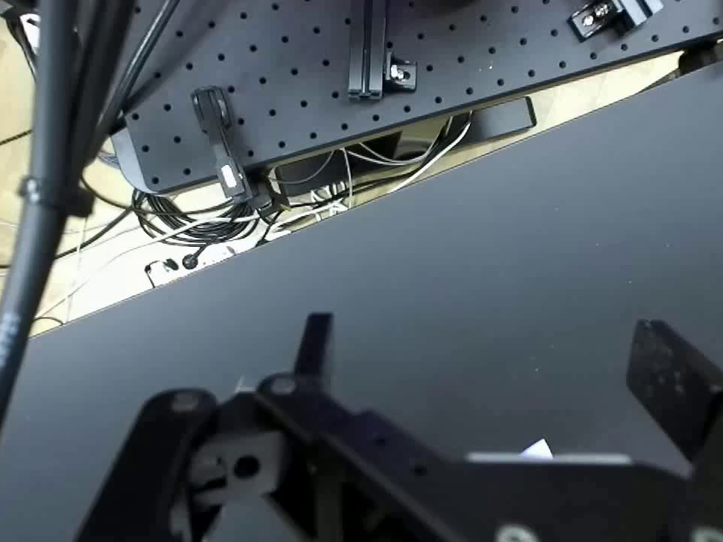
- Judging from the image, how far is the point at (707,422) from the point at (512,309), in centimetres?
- Around 41.9 centimetres.
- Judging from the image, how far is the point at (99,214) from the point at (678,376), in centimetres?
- Around 150.9 centimetres.
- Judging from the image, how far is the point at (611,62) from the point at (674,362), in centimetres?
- Around 47.1 centimetres.
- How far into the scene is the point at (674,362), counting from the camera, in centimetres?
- Around 13.4 centimetres.
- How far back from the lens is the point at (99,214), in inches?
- Around 56.4 inches.
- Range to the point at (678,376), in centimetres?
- Around 13.3 centimetres.
